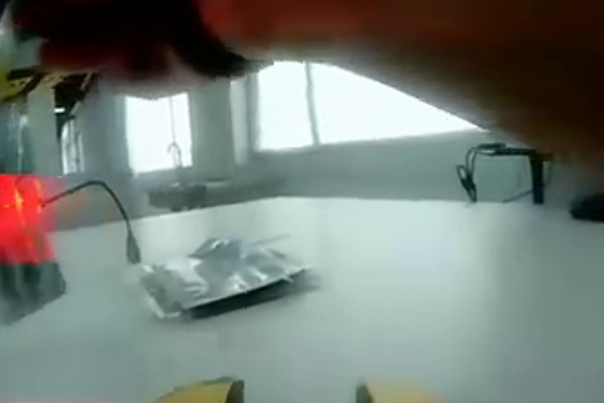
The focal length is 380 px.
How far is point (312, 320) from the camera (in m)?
0.283
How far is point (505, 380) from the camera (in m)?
0.161
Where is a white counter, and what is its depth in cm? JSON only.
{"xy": [512, 325], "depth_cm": 21.6}
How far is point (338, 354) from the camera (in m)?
0.223
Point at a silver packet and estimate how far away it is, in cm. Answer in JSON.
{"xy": [224, 276], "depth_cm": 37.6}
